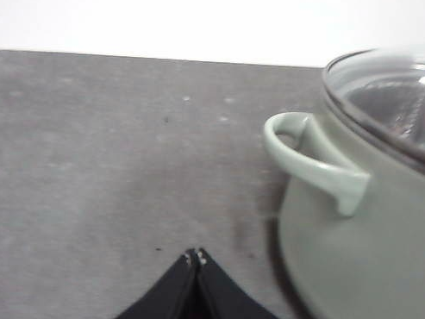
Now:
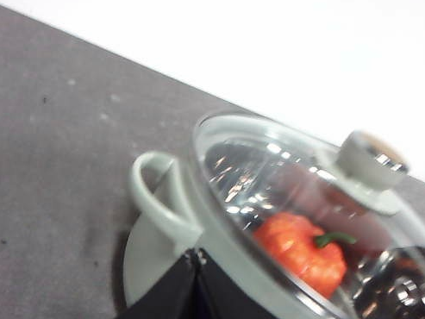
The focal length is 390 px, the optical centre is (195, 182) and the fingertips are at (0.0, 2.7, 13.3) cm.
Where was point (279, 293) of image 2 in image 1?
out of view
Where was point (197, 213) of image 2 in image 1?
[357, 158]
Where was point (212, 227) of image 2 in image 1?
[382, 166]
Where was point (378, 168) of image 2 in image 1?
out of view
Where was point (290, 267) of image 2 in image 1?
out of view
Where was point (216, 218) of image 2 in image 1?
[386, 154]
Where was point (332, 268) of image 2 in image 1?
out of view
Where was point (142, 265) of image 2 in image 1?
[305, 241]
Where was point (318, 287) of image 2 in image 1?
out of view
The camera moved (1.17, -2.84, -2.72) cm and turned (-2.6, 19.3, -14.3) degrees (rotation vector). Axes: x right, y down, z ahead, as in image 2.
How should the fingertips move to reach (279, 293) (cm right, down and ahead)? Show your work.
In image 1: out of view, so can't triangulate
Depth ≈ 20.0 cm
Right of the camera = (x - centre x) · depth / focal length = (279 - 195) · 20.0 / 390 = 4.3 cm
Down from the camera = (y - centre y) · depth / focal length = (293 - 182) · 20.0 / 390 = 5.7 cm
From the fingertips = (right, down, depth) - fingertips = (4.3, 5.7, 20.0) - (0.0, 2.7, 13.3) = (4.3, 3.0, 6.7) cm
Is that point where the fingertips would close? no
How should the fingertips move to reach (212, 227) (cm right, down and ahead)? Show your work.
In image 1: (382, 166)
Lens distortion: small
Without the rotation = (382, 166) rotated by (2.6, -19.3, 14.3) degrees = (240, 178)
Shift in y = 178 - 227 = -49 px
Pixels from centre = 178 - 182 = -4 px
Depth = (focal length · move down - pixels from centre · move ahead) / shift = (390 · (-2.84) - (-4) · (-2.72)) / (-49) = (-1107.6 - 10.88) / (-49) = -1118.48 / (-49) = 22.8 cm
Right of the camera = (x - centre x) · depth / focal length = (212 - 195) · 22.8 / 390 = 1.0 cm
Down from the camera = (y - centre y) · depth / focal length = (227 - 182) · 22.8 / 390 = 2.6 cm
From the fingertips = (right, down, depth) - fingertips = (1.0, 2.6, 22.8) - (0.0, 2.7, 13.3) = (1.0, -0.1, 9.5) cm
Is that point where the fingertips would close? no
